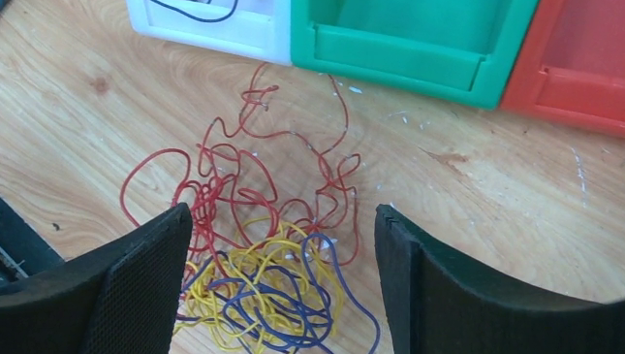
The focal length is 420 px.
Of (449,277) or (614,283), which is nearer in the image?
(449,277)

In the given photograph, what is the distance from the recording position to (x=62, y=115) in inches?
12.50

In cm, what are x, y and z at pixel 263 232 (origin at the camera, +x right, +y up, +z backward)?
(-3.2, -3.5, -26.7)

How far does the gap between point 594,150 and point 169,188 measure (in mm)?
264

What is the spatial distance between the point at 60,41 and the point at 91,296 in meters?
0.335

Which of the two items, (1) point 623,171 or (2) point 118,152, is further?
(2) point 118,152

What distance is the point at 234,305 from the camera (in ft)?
0.835

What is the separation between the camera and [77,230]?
29.5 cm

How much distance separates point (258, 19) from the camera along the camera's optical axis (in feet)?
0.808

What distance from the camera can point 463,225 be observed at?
0.800 feet

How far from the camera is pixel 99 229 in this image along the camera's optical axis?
292 mm

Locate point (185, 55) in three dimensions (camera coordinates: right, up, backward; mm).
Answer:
(-95, 91, -305)

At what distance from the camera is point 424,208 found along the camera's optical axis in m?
0.250

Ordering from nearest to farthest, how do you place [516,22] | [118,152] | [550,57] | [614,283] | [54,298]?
[54,298]
[516,22]
[614,283]
[550,57]
[118,152]

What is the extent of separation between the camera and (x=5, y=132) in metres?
0.326

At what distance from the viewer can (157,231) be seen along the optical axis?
0.371 ft

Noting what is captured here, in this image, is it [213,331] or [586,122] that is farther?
[213,331]

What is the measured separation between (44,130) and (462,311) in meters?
0.348

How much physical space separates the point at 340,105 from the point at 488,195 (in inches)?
4.16

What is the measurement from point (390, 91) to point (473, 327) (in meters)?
0.217

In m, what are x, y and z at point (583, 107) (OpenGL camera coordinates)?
(0.133, 0.034, -0.206)

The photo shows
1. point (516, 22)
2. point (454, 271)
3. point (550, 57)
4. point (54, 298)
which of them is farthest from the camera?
point (550, 57)

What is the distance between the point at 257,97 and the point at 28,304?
0.777ft
